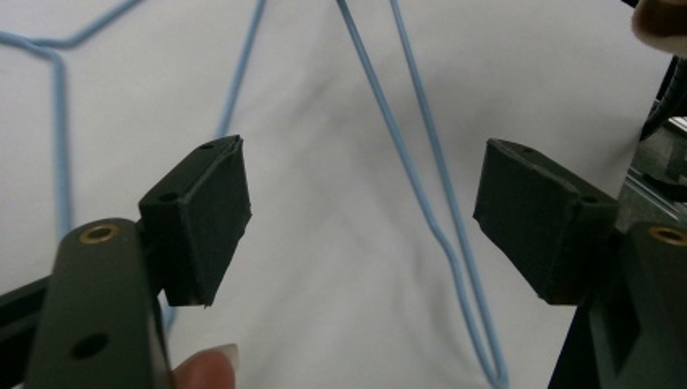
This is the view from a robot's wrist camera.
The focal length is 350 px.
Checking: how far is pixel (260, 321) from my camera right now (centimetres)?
16.8 cm
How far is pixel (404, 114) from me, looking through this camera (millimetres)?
239 mm
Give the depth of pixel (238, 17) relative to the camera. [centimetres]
24.4 cm
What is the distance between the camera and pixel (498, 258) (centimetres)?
20.9 cm
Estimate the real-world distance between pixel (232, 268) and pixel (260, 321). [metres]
0.030 m
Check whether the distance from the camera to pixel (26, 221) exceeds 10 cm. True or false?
True
